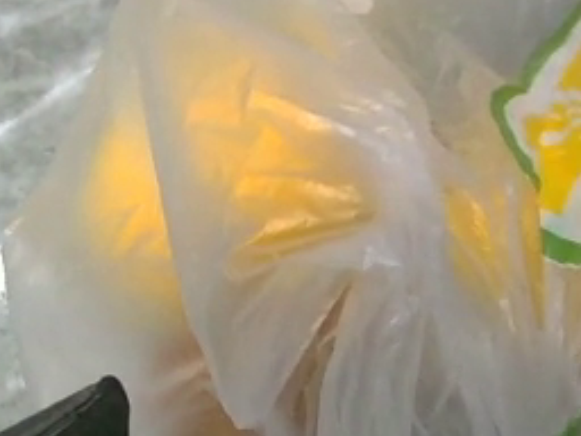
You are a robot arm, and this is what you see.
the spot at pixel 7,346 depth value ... 283 mm
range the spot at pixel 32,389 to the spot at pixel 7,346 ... 16 mm
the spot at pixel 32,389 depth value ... 280 mm
